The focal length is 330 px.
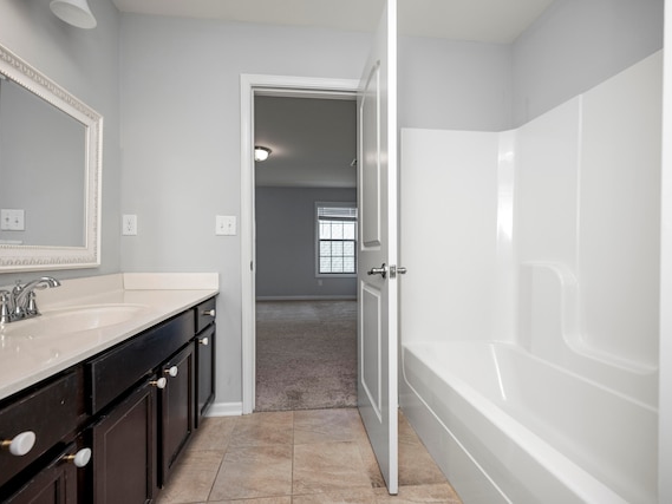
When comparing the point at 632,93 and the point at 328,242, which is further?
the point at 328,242

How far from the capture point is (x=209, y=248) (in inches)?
78.2

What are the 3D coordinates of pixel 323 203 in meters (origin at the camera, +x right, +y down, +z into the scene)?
(-0.29, -1.07, 7.37)

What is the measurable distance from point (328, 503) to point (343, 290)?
20.2 feet

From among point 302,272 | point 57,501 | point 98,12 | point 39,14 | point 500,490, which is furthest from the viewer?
point 302,272

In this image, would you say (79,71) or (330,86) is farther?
(330,86)

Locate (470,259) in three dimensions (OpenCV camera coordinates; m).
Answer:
(0.83, 0.04, 2.06)

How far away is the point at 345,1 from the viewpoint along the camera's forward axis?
1822 mm

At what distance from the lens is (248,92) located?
1.99m

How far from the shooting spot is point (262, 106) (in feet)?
10.6

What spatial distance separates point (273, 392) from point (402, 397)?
86 centimetres

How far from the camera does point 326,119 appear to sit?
355 centimetres

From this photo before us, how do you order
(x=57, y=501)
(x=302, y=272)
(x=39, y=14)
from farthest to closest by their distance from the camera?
(x=302, y=272)
(x=39, y=14)
(x=57, y=501)

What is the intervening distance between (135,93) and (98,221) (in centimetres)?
81

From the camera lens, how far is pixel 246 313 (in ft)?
6.58

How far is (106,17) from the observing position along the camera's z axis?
70.4 inches

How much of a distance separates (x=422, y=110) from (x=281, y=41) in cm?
97

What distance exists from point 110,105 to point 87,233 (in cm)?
74

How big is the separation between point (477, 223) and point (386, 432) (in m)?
1.33

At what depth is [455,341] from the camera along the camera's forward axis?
2.04 metres

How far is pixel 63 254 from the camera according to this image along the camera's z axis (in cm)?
143

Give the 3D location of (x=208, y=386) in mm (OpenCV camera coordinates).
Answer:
(-709, 747, 1844)

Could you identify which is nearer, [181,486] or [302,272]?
[181,486]
